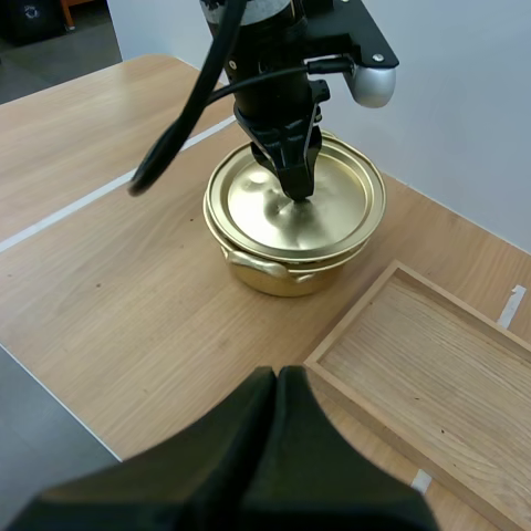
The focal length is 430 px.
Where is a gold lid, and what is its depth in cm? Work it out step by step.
Position in the image: (274, 227)
Edges: (209, 211), (383, 190)
Apparent span = sqrt((383 - 209)^2 + (211 - 190)^2) = 175 px
Physical span ≈ 16.9 cm
Depth = focal length * physical span / apparent span = 430 * 16.9 / 175 = 41.5 cm
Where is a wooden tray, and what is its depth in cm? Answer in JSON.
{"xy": [520, 436], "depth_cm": 37.2}
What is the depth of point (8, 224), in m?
0.44
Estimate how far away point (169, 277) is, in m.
0.43
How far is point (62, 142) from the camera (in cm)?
53.4
